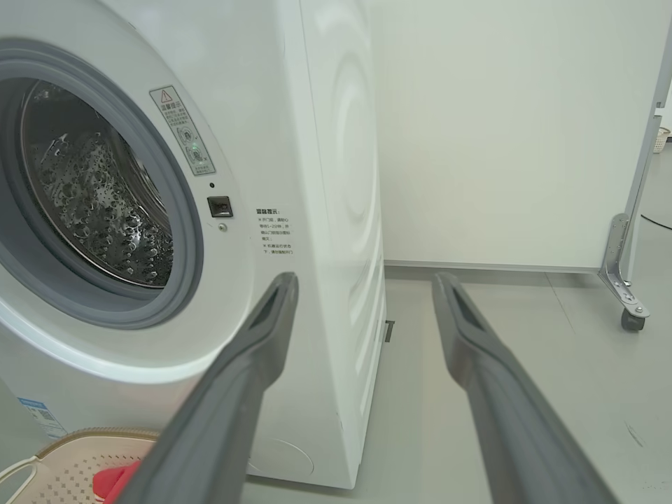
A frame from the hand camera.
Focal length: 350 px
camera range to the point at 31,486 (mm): 446
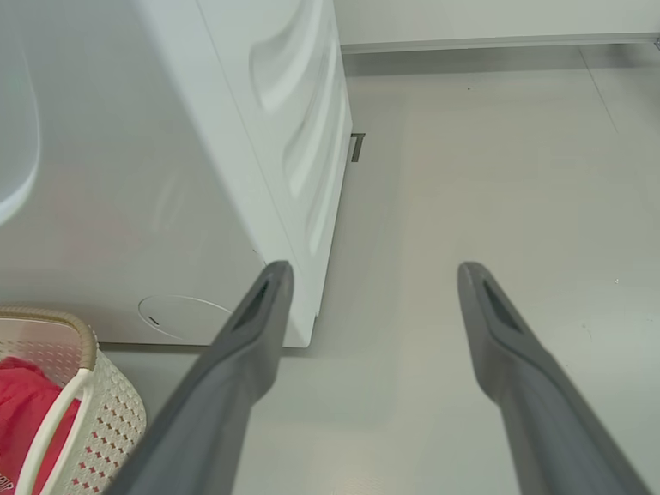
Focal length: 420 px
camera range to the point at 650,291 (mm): 485
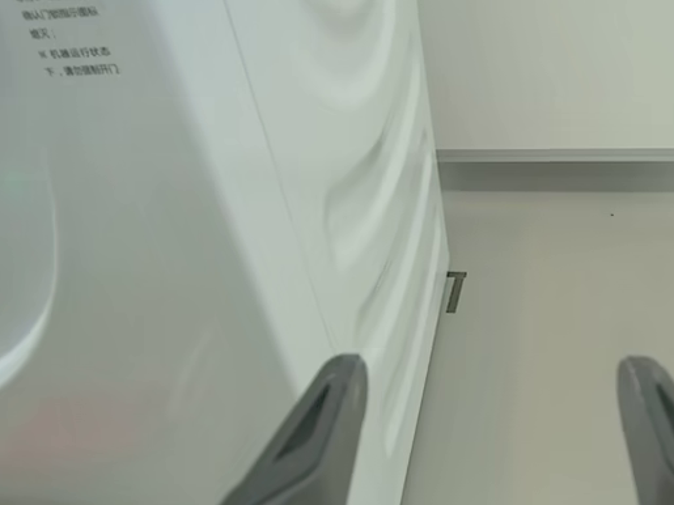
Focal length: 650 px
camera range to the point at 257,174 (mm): 320
